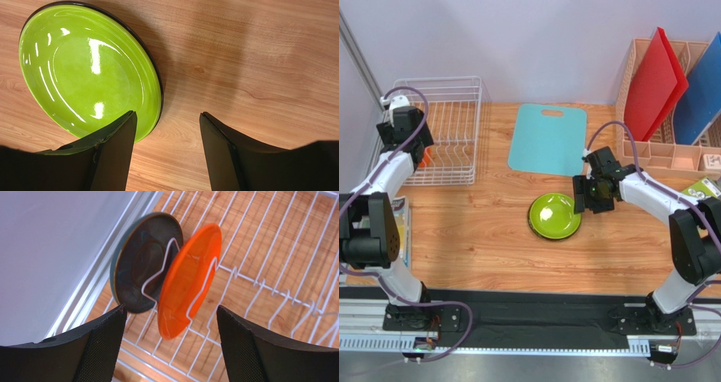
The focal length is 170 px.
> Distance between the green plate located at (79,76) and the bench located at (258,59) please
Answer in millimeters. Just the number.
177
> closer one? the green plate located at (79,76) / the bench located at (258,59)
bench
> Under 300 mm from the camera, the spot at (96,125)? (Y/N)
Y
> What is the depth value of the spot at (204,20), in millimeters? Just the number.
140
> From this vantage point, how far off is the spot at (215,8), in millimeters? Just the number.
134
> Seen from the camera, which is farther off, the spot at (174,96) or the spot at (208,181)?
spot at (208,181)
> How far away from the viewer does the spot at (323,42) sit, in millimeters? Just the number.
129
